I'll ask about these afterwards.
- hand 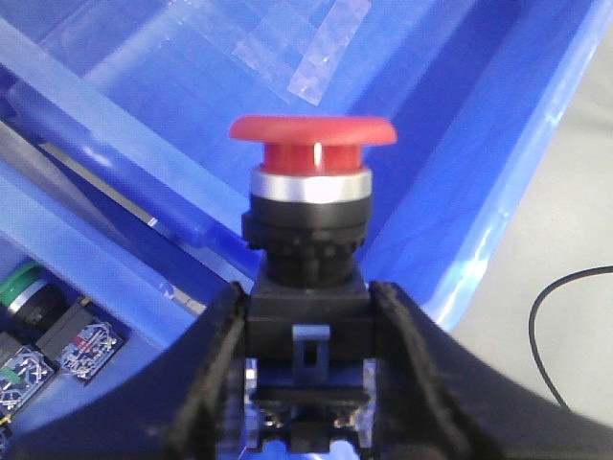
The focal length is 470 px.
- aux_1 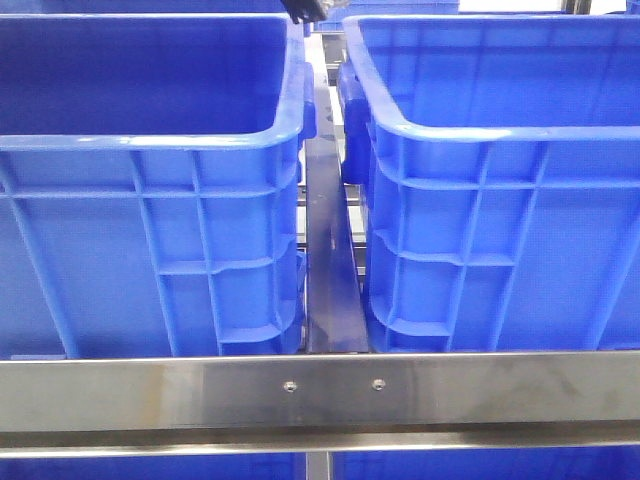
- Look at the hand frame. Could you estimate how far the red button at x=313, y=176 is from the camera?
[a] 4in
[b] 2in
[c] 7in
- a
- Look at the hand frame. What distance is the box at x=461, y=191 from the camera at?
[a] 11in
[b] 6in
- a
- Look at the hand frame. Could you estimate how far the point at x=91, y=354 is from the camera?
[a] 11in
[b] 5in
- a
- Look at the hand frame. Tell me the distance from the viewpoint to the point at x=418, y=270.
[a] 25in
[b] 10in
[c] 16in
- b
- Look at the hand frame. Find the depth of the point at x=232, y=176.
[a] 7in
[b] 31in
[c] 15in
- c
